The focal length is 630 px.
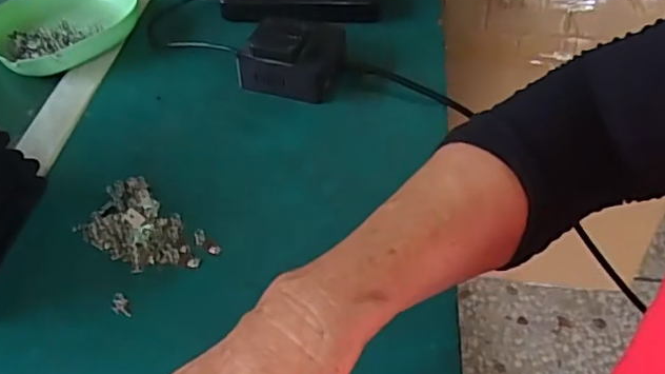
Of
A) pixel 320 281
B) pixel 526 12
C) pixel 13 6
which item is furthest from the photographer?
pixel 526 12

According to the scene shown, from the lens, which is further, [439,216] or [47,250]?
[47,250]

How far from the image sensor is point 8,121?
53.4 cm

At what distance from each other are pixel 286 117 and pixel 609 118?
0.839 ft

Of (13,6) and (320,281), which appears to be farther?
(13,6)

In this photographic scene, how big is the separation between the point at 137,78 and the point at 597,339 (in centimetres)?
98.2

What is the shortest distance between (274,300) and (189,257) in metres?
0.158

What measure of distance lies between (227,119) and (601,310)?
96.5cm

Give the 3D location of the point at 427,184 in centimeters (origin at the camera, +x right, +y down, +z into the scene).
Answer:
(4.5, -0.1, 30.4)

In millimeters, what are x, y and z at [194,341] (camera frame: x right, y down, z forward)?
(-84, 93, 382)

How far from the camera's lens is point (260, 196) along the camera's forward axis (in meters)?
0.453

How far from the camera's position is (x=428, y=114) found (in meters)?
0.519

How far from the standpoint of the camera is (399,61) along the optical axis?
553mm

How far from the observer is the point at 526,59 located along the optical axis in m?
0.926

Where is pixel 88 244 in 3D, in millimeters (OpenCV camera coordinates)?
(-165, 39, 417)

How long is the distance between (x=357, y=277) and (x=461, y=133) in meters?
0.105

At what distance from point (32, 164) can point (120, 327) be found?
0.147 metres

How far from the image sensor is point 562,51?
904 millimetres

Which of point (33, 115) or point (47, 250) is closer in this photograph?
point (47, 250)

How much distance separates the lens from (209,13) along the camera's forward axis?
61.3cm

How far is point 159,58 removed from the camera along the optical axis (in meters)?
0.565

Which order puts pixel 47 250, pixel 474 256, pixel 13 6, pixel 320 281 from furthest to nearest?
pixel 13 6, pixel 47 250, pixel 474 256, pixel 320 281

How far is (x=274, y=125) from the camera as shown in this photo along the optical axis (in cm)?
50.5
